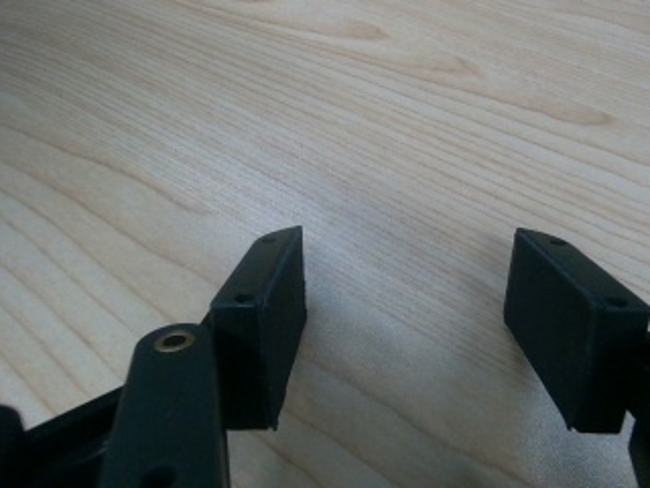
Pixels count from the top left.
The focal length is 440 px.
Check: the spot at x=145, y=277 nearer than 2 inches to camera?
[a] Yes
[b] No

b

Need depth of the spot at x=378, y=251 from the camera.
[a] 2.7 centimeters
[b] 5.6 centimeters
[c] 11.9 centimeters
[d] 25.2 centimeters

c

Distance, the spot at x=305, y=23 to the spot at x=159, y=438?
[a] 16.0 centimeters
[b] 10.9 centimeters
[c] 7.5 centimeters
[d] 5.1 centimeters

a

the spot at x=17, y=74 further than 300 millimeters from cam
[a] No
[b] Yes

a

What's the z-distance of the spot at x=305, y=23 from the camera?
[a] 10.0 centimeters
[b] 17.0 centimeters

b

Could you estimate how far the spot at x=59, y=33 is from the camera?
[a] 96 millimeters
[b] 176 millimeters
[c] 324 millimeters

b

